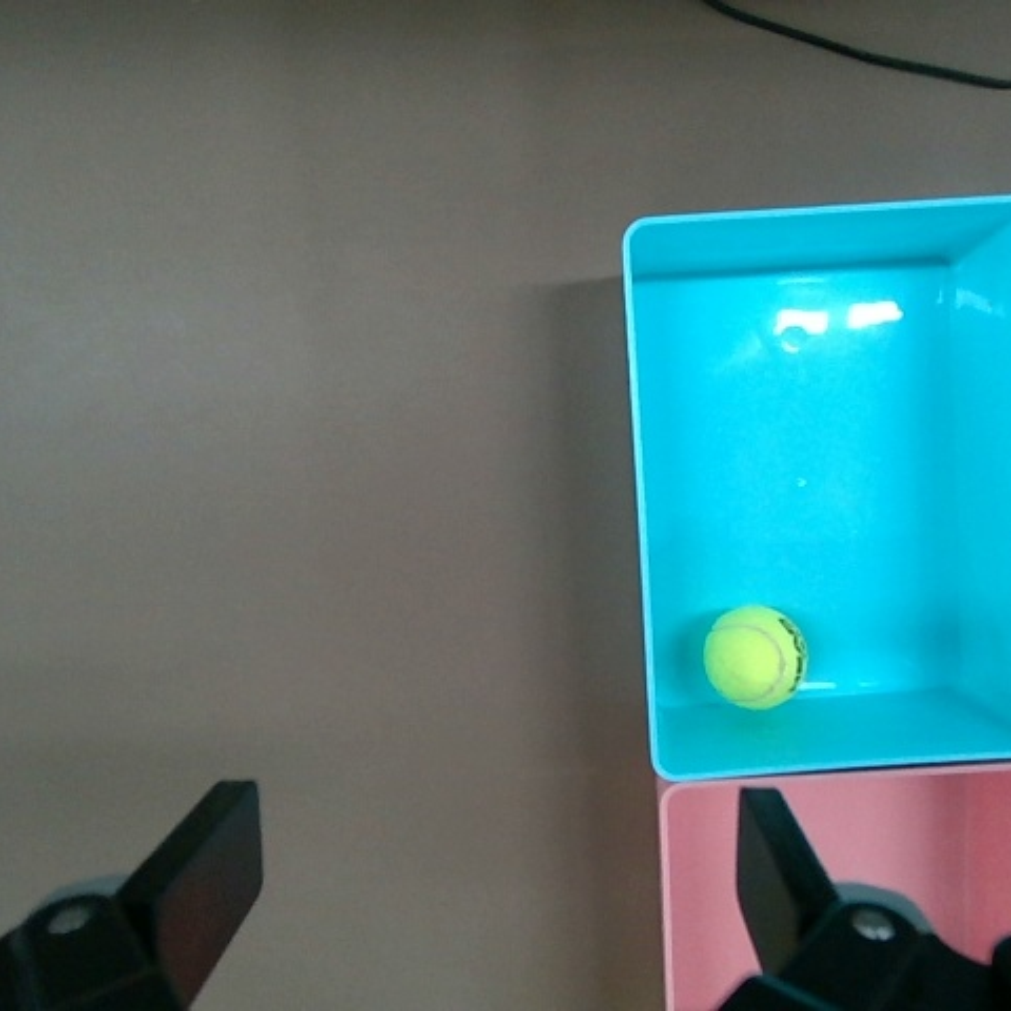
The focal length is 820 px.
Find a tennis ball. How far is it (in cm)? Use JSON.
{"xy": [757, 656], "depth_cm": 51.2}
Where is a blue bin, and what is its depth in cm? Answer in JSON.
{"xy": [997, 464], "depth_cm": 51.3}
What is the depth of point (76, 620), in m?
0.561
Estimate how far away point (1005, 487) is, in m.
0.507
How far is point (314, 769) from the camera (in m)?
0.570
